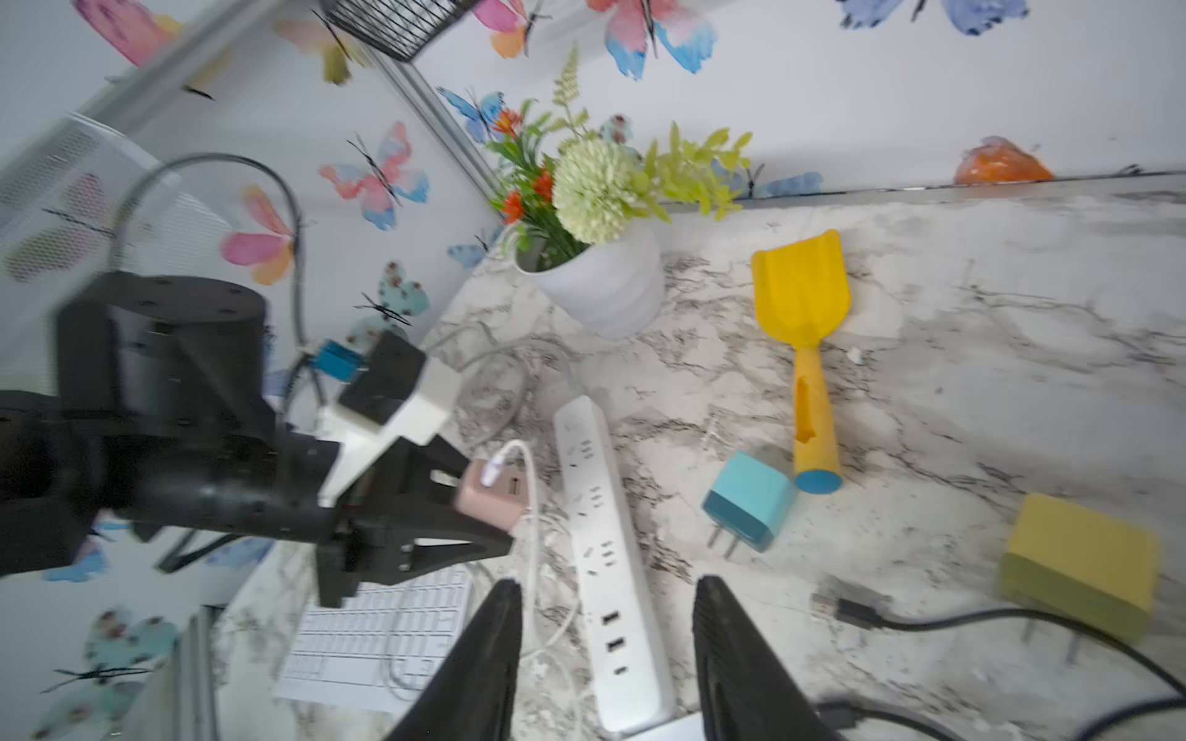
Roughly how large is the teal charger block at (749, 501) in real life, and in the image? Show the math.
True size ≈ 4.6 cm
Opposite edges: (730, 532), (772, 467)
Size in pixels = sqrt((772 - 730)^2 + (532 - 467)^2) = 77 px
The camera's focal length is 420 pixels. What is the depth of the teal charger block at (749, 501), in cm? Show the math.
Depth = focal length * true size / size in pixels = 420 * 4.6 / 77 = 25.1 cm
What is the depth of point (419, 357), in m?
0.21
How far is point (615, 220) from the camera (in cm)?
29.4
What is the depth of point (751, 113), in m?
0.40
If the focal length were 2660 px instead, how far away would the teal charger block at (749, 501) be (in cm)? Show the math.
Depth = focal length * true size / size in pixels = 2660 * 4.6 / 77 = 158.9 cm
